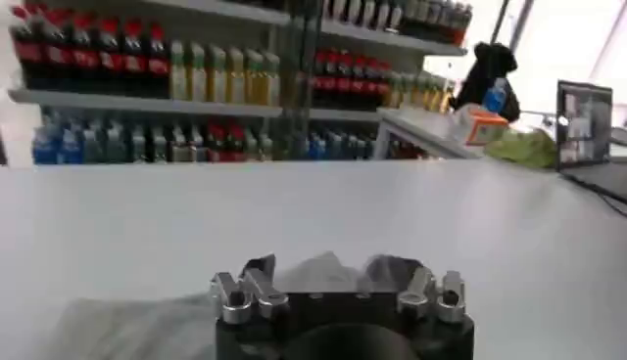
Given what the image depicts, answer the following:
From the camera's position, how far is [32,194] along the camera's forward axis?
400 mm

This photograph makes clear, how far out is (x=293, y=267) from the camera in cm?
35.1

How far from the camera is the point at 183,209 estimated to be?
16.68 inches

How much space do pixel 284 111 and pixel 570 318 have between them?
3.850 ft

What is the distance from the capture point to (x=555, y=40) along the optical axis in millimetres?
2707

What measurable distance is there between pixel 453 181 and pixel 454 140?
454 millimetres

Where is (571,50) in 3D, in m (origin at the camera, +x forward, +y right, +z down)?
(2.756, 2.209, -1.151)

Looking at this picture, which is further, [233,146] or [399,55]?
[399,55]

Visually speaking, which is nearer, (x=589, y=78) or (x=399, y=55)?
(x=399, y=55)

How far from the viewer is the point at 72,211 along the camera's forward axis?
0.382 metres

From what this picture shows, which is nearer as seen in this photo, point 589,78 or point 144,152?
point 144,152

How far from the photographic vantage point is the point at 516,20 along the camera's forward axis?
2525 mm

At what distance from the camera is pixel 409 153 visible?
175.7 centimetres

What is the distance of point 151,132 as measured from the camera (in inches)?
50.62

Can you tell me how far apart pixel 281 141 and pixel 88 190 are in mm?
1019

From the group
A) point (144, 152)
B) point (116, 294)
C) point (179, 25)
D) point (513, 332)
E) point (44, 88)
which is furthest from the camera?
point (179, 25)

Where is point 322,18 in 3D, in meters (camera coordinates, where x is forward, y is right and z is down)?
(1.295, 0.033, -0.669)

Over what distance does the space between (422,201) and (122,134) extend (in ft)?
3.733

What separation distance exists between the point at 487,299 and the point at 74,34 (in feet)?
4.304

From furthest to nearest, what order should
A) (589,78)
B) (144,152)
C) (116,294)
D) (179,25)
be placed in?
(589,78), (179,25), (144,152), (116,294)

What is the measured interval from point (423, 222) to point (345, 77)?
3.610 ft

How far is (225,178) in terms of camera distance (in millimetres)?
523

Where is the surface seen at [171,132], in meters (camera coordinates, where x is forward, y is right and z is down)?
(1.325, -0.586, -0.212)
